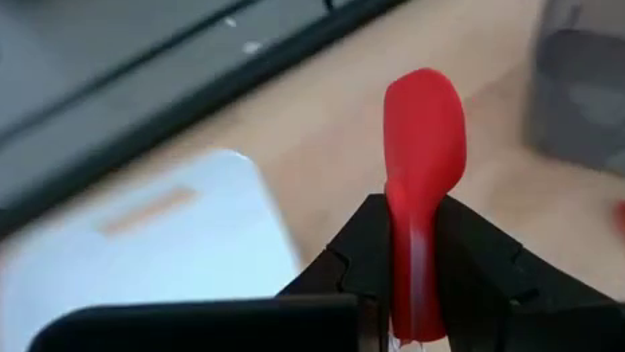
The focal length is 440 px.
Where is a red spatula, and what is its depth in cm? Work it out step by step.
Location: (423, 122)
Endpoints: (424, 69), (424, 341)
Size in pixels = 341 - 69 = 272 px
Real size ≈ 5.7 cm
Distance from the camera = focal length * real size / size in pixels = 440 * 5.7 / 272 = 9.2 cm
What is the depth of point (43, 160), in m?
1.426
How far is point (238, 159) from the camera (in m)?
0.326
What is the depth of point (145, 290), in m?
0.282
